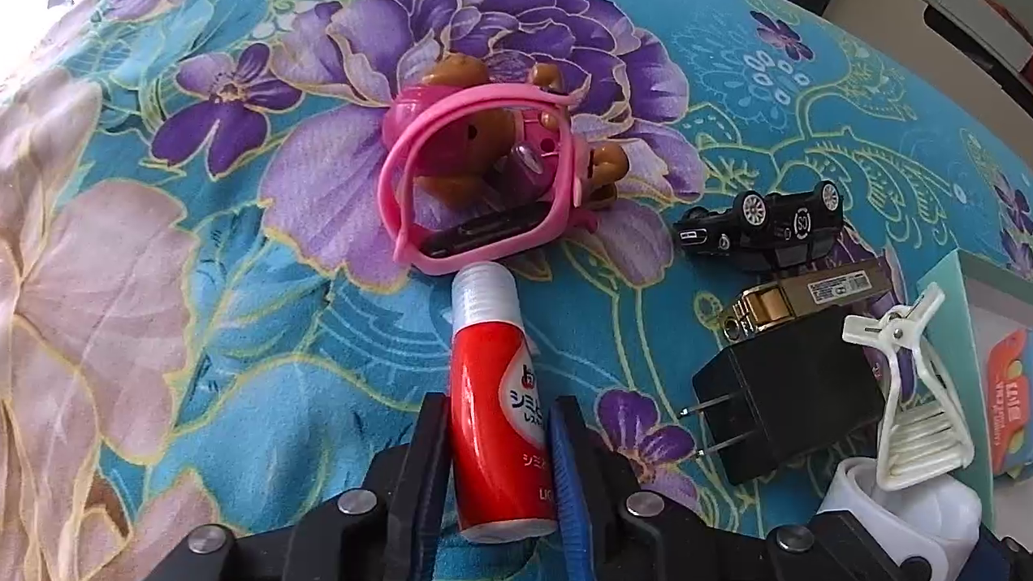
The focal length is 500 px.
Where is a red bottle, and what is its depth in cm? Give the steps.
Location: (496, 417)
Edges: (450, 407), (537, 397)
Apparent size = √((537 − 450)² + (407 − 397)²) = 88 px
Physical size ≈ 2.0 cm
Depth = focal length × physical size / apparent size = 500 × 2.0 / 88 = 11.4 cm
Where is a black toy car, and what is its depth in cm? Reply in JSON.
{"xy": [776, 230], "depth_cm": 14.6}
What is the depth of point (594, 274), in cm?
15.9
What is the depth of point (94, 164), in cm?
15.4
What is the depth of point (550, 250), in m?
0.162
